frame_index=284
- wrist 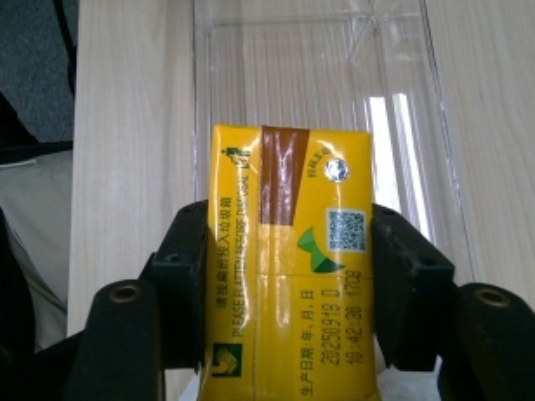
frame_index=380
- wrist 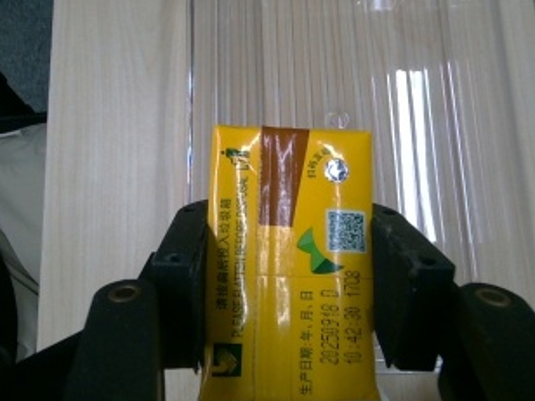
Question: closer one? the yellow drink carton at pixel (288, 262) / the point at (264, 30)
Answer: The yellow drink carton at pixel (288, 262).

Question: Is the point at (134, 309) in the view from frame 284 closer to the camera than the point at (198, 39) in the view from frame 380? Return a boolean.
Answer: True

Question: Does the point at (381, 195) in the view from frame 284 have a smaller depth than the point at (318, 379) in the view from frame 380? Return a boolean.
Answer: False

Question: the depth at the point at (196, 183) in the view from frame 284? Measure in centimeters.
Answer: 29.8 cm.

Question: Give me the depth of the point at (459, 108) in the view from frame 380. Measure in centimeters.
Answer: 24.2 cm.

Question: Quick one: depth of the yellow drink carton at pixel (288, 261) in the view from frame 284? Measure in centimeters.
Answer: 8.4 cm.

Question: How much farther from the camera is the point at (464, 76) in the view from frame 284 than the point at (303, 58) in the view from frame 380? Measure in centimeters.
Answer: 8.4 cm.

